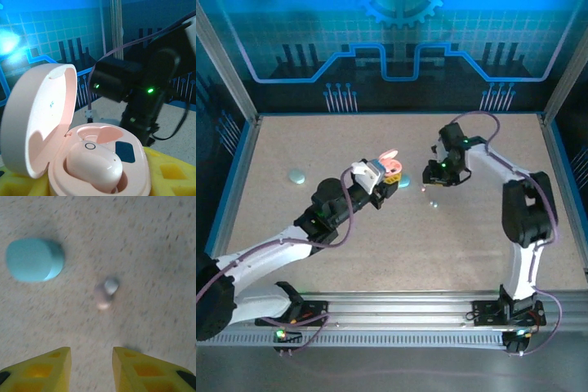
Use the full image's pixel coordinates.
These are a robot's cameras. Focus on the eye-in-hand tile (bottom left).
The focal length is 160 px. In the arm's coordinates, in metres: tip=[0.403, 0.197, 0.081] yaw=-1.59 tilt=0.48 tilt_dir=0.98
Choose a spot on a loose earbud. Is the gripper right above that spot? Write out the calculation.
Loose earbud: pixel (103, 294)
Spot straight below the gripper: (119, 318)
Error right in the picture ~ -0.015 m
Error up in the picture ~ 0.023 m
Picture right, in the arm's axes = (cos(yaw), sin(yaw)) = (cos(-1.59), sin(-1.59)) = (-0.019, -1.000)
Picture up, in the arm's axes = (-sin(yaw), cos(yaw)) = (1.000, -0.019)
Move = error right * picture right + error up * picture up = -0.015 * (-0.019, -1.000) + 0.023 * (1.000, -0.019) = (0.023, 0.015) m
Target = tip + move = (0.403, 0.197) + (0.023, 0.015) = (0.426, 0.212) m
Distance to move = sqrt(0.023**2 + 0.015**2) = 0.027 m
Lined up (within 0.02 m)? 0.027 >= 0.02, so no
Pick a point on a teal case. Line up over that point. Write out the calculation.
Teal case: pixel (34, 259)
Spot straight below the gripper: (119, 318)
Error right in the picture ~ -0.072 m
Error up in the picture ~ 0.056 m
Picture right, in the arm's axes = (cos(yaw), sin(yaw)) = (cos(-1.59), sin(-1.59)) = (-0.019, -1.000)
Picture up, in the arm's axes = (-sin(yaw), cos(yaw)) = (1.000, -0.019)
Move = error right * picture right + error up * picture up = -0.072 * (-0.019, -1.000) + 0.056 * (1.000, -0.019) = (0.057, 0.071) m
Target = tip + move = (0.403, 0.197) + (0.057, 0.071) = (0.460, 0.268) m
Distance to move = sqrt(0.057**2 + 0.071**2) = 0.091 m
Lined up before moving (within 0.02 m)? 0.091 >= 0.02, so no
